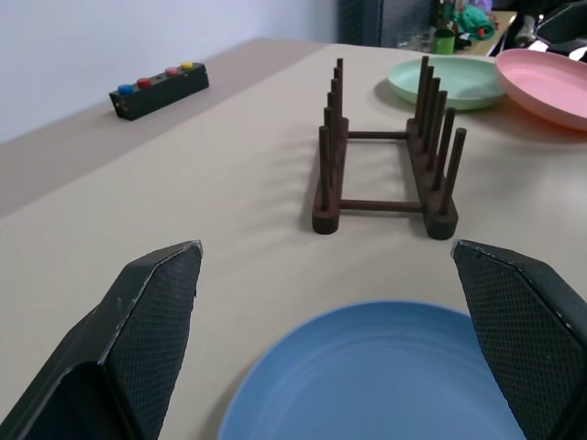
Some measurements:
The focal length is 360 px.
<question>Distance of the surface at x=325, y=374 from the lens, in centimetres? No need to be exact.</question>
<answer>It's about 21 centimetres away.</answer>
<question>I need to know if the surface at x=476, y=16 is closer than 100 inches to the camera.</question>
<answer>yes</answer>
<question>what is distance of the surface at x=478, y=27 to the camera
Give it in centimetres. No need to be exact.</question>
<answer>Its depth is about 119 centimetres.</answer>
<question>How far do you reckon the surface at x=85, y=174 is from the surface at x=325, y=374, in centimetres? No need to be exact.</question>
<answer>That's roughly 39 centimetres.</answer>
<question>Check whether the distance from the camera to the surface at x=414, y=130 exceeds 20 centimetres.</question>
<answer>yes</answer>
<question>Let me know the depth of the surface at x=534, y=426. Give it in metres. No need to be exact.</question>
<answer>0.07 metres or so.</answer>
